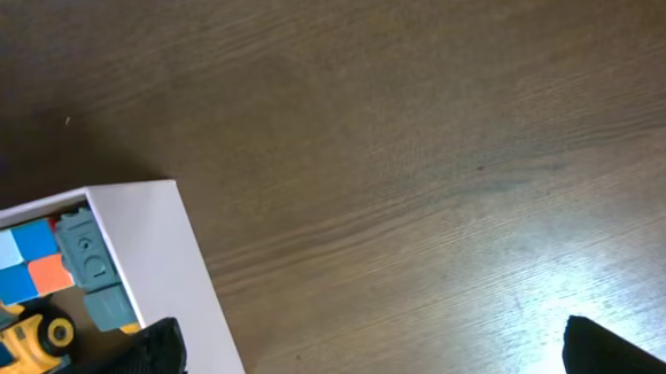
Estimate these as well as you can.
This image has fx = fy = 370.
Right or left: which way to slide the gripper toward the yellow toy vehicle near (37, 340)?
left
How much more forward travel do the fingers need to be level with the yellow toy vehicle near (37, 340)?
0.133 m
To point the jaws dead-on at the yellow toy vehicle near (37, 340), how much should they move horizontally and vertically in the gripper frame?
left by 0.243 m and down by 0.135 m
